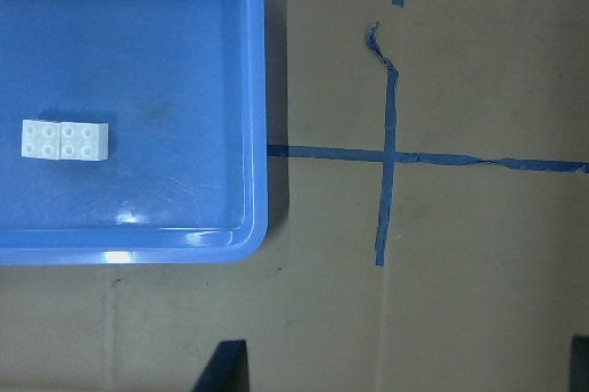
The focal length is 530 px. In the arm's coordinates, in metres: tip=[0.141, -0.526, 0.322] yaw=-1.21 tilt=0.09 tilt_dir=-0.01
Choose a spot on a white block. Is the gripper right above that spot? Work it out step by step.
White block: pixel (41, 135)
Where the gripper would land: (369, 212)
Offset right in the image ≈ -0.281 m
Offset up in the image ≈ 0.077 m
Image right, in the arm's axes = (cos(yaw), sin(yaw)) = (cos(-1.21), sin(-1.21)) = (0.353, -0.936)
Image up, in the arm's axes = (-sin(yaw), cos(yaw)) = (0.936, 0.353)
Move = offset right × image right + offset up × image up = -0.281 × (0.353, -0.936) + 0.077 × (0.936, 0.353) = (-0.027, 0.290) m
Goal = tip + move = (0.141, -0.526) + (-0.027, 0.290) = (0.114, -0.236) m
Distance to move = √((-0.027)² + 0.290²) = 0.291 m
Lined up (within 0.02 m)? 0.291 ≥ 0.02, so no
